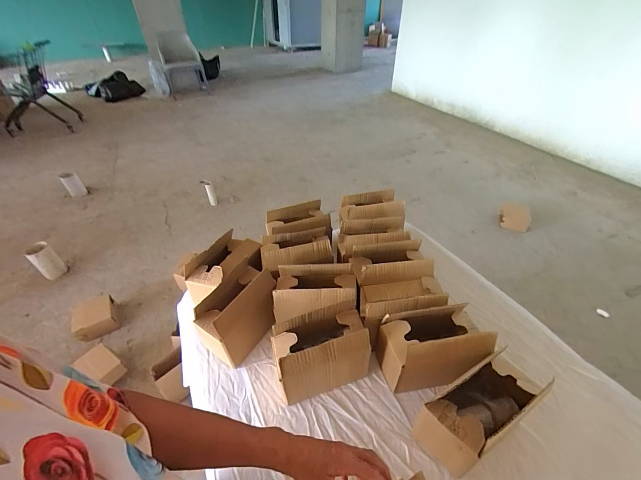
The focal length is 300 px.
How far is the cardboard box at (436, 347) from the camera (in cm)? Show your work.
Opposite edges: (376, 356), (497, 336)
Physical span ≈ 24.6 cm
Span in the image = sqrt((497 - 376)^2 + (356 - 336)^2) = 123 px
Distance = focal length * physical span / span in the image = 300 * 24.6 / 123 = 60.0 cm
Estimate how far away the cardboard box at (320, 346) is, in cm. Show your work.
Opposite edges: (276, 368), (369, 333)
Physical span ≈ 20.4 cm
Span in the image = sqrt((369 - 276)^2 + (368 - 333)^2) = 99 px
Distance = focal length * physical span / span in the image = 300 * 20.4 / 99 = 61.8 cm
